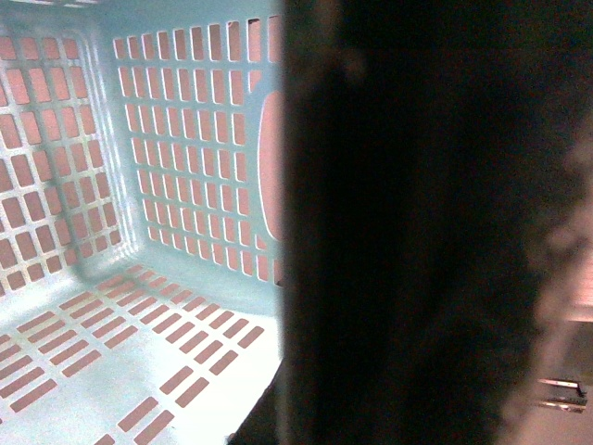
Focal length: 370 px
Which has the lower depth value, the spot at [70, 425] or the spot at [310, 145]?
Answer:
the spot at [310, 145]
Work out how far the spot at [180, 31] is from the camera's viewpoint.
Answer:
approx. 248 millimetres
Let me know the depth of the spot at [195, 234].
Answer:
approx. 321 millimetres
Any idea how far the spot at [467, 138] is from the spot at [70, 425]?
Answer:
approx. 256 millimetres
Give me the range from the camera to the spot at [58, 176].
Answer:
approx. 283 millimetres
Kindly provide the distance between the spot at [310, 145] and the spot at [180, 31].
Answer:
approx. 213 millimetres
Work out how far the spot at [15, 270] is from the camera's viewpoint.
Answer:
approx. 281 millimetres
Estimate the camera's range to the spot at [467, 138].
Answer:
approx. 89 millimetres
